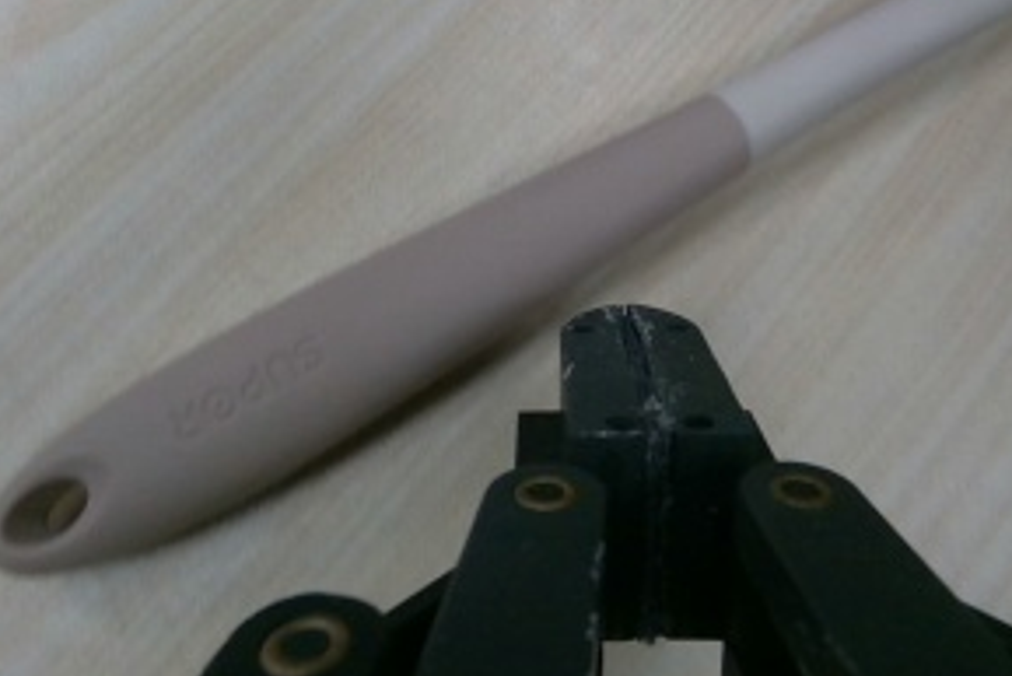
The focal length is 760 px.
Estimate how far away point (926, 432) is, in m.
0.132
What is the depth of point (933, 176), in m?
0.142
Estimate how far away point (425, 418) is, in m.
0.126
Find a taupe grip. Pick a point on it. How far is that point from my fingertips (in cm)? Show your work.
Where the fingertips would meet: at (628, 366), depth ≈ 11.4 cm
Taupe grip: at (211, 429), depth ≈ 11.1 cm
Ahead = object depth − fingertip depth = 11.1 − 11.4 = -0.3 cm
Right of the fingertips ≈ -6.1 cm
Down from the fingertips ≈ 0.9 cm
Total distance = √(ahead² + right² + down²) = √((-0.3)² + (-6.1)² + 0.9²) = 6.2 cm
